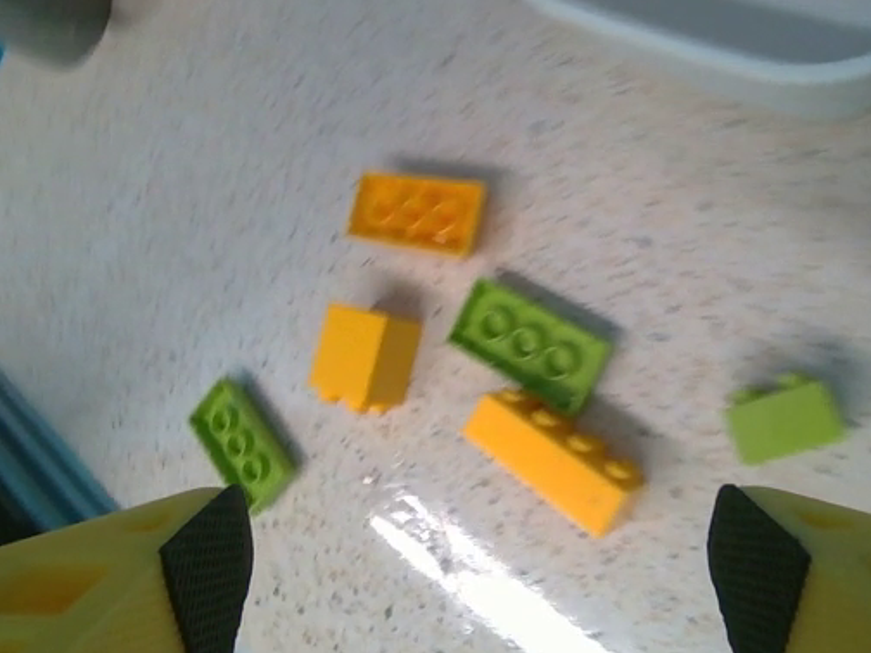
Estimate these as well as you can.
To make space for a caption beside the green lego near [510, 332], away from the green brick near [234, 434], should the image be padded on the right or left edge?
Right
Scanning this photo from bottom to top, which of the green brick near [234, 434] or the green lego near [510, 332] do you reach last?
The green lego
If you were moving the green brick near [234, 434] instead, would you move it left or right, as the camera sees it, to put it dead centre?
Right
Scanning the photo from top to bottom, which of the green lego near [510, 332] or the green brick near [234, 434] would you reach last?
The green brick
